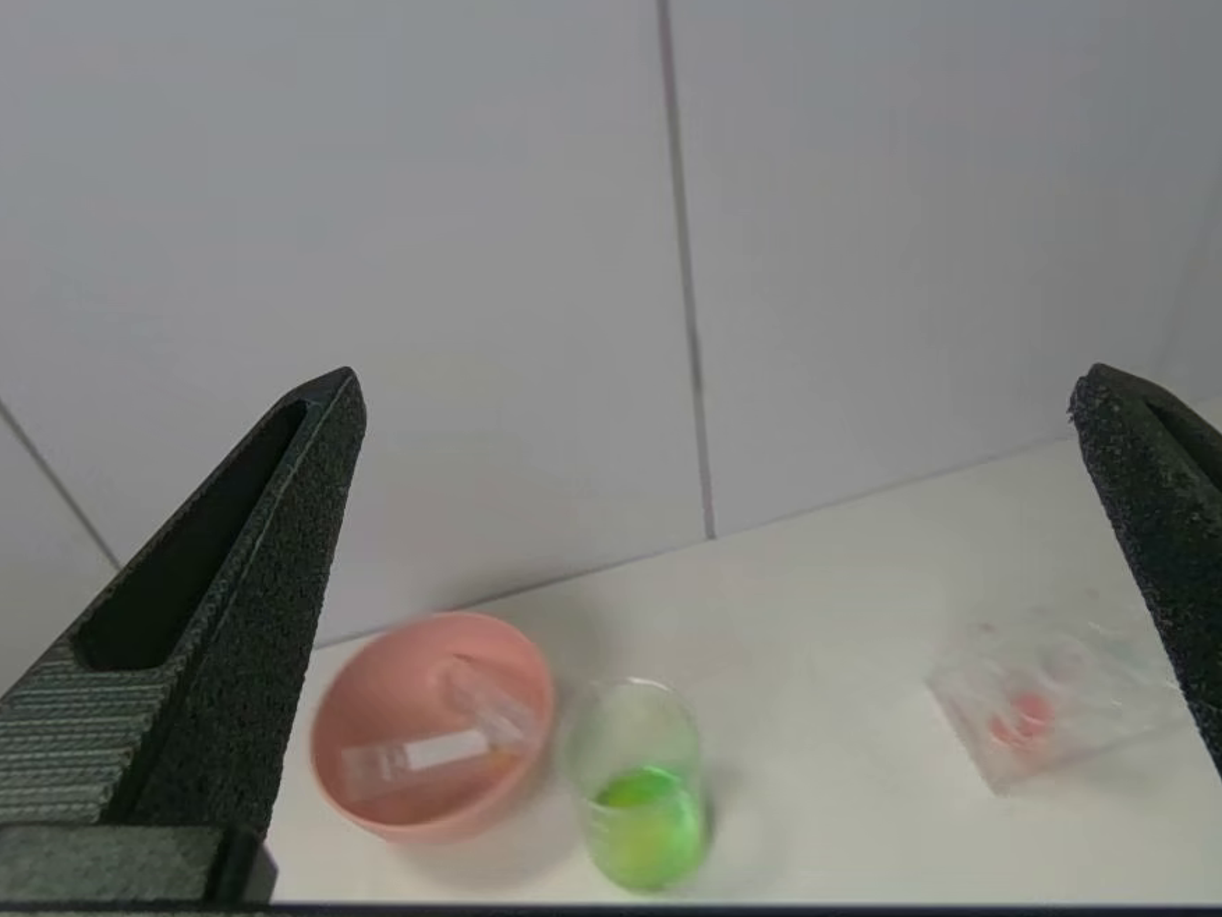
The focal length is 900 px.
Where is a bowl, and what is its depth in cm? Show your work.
Pixel: (360, 701)
Edges: (434, 615), (434, 841)
Size in pixels = 841 − 615 = 226 px
Physical size ≈ 14.6 cm
Distance from the camera = focal length × physical size ÷ size in pixels = 900 × 14.6 ÷ 226 = 58.1 cm
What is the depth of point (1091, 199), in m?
0.615
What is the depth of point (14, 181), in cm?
42.5
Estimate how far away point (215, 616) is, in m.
0.080
